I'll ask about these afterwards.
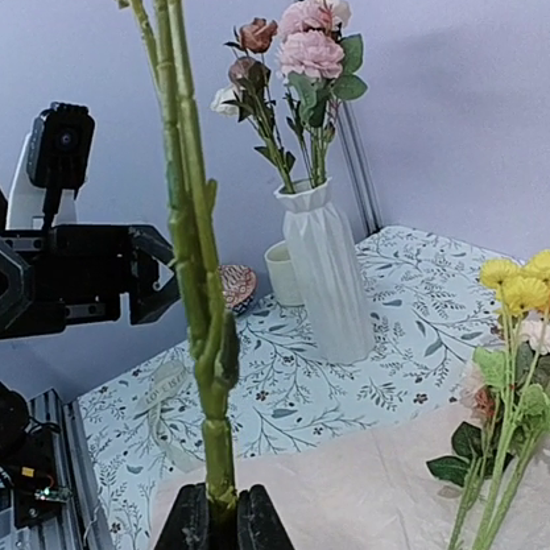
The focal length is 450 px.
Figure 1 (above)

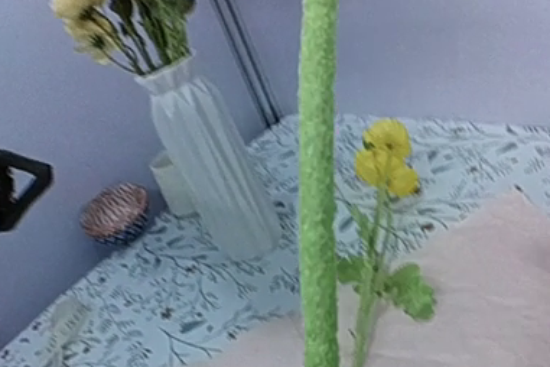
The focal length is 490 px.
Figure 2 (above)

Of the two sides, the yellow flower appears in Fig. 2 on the right.
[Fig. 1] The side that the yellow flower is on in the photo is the right.
